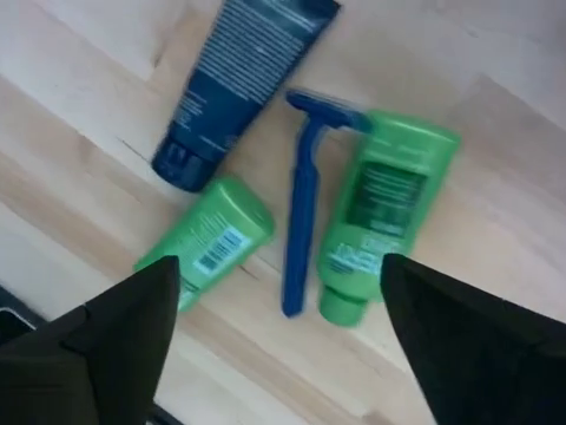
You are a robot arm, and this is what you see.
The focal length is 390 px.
Query: Is the green tube at x=397, y=169 over 2 in wide? Write 1 for yes and 0 for no.
Result: 0
Query: Which side of the image should the green tube at x=397, y=169 move toward to become horizontally centred?
Result: Left
Query: Across the image, toward the green tube at x=397, y=169, which way does the dark tube at x=263, y=36 need to go? Left or right?
Result: Right
Query: can you tell me if the dark tube at x=263, y=36 is down or up from the green tube at x=397, y=169 in the picture?
Result: Up
